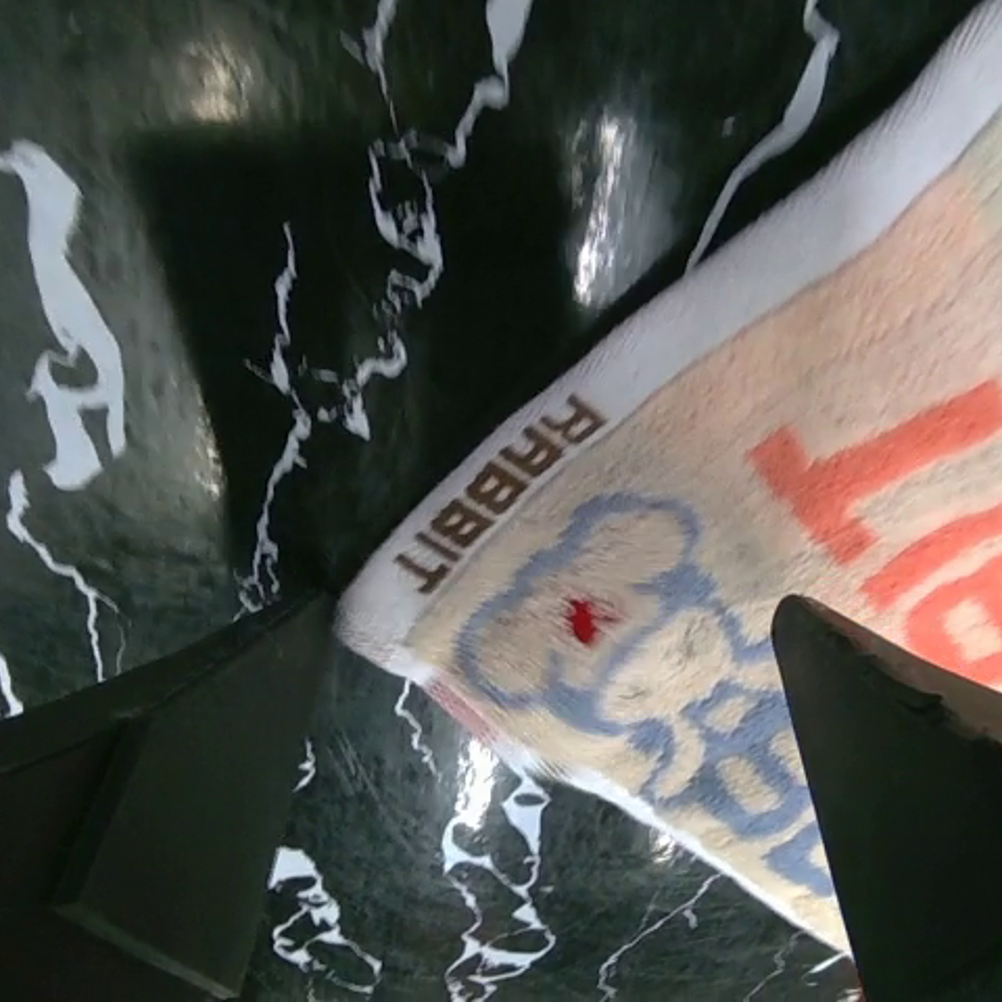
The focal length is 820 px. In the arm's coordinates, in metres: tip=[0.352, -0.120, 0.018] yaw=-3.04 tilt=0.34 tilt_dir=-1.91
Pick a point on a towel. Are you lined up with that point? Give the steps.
Towel: pixel (925, 408)
Where the gripper would land: (545, 592)
Offset right in the image ≈ 0.065 m
Offset up in the image ≈ 0.037 m
Image right, in the arm's axes = (cos(yaw), sin(yaw)) = (cos(-3.04), sin(-3.04)) = (-0.995, -0.101)
Image up, in the arm's axes = (-sin(yaw), cos(yaw)) = (0.101, -0.995)
Move = offset right · image right + offset up · image up = 0.065 · (-0.995, -0.101) + 0.037 · (0.101, -0.995) = (-0.061, -0.043) m
New position = tip + move = (0.352, -0.120) + (-0.061, -0.043) = (0.291, -0.163) m
Distance to move = √((-0.061)² + (-0.043)²) = 0.075 m
Lined up (within 0.02 m)? 0.075 ≥ 0.02, so no
